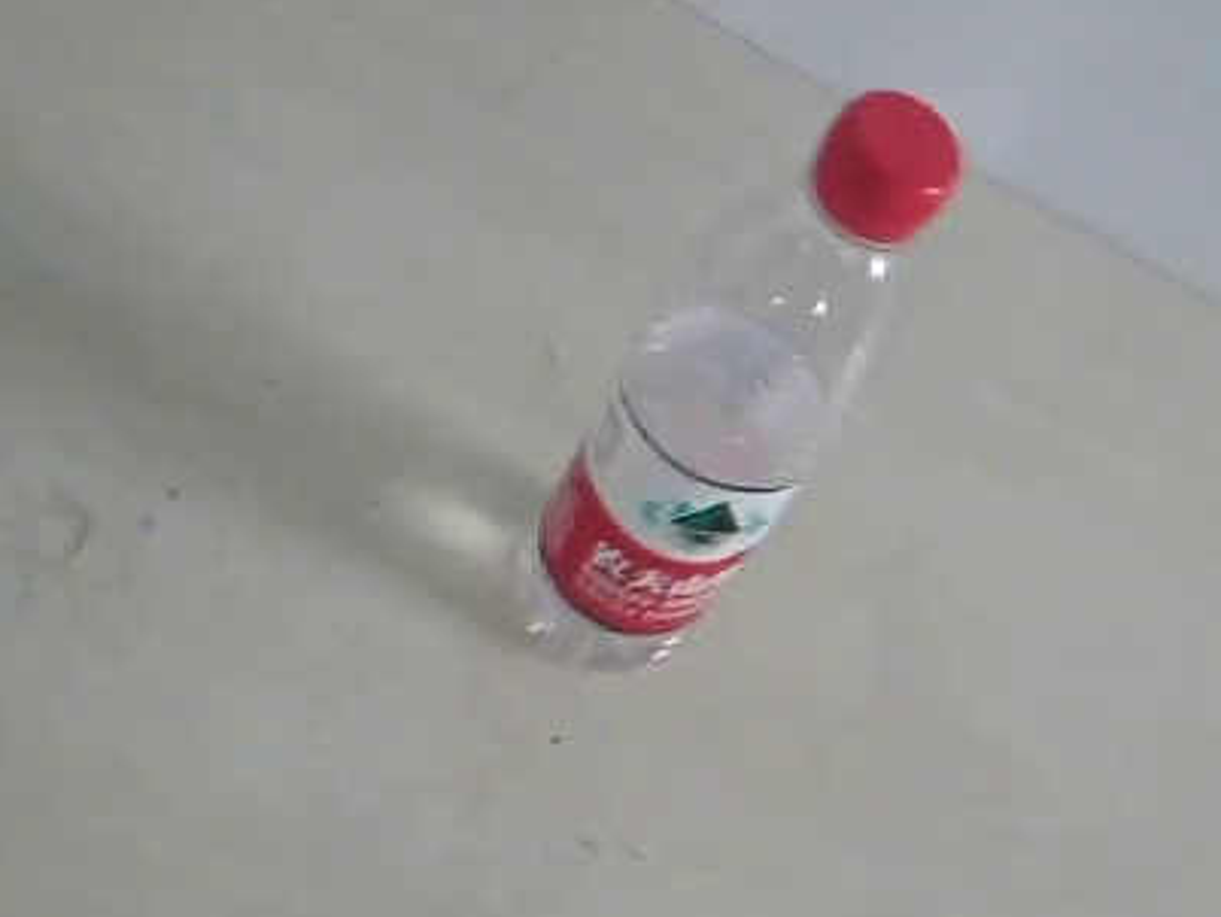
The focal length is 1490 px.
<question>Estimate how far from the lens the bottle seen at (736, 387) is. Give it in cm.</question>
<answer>39.9 centimetres</answer>
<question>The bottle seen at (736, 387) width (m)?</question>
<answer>0.060 metres</answer>
